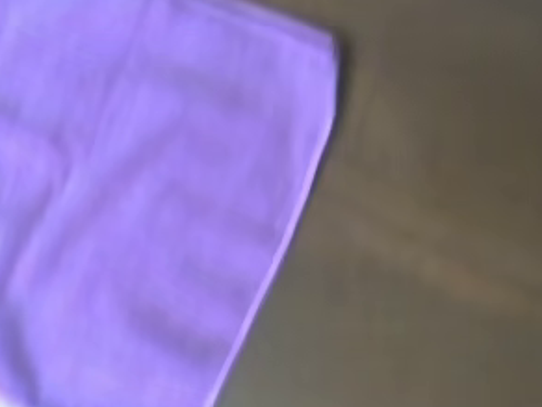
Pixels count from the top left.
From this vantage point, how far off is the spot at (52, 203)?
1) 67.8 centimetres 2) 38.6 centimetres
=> 2
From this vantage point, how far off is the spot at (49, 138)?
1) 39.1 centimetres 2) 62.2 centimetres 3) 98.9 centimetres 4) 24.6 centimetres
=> 1
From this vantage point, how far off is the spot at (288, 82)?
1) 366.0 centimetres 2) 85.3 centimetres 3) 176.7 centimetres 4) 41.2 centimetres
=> 4
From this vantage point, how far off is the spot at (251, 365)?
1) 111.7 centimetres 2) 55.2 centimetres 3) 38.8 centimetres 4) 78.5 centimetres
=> 3
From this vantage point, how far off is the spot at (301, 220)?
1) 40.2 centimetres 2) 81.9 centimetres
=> 1
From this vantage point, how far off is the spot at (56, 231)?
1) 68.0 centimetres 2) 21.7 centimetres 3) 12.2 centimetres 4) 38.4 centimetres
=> 4
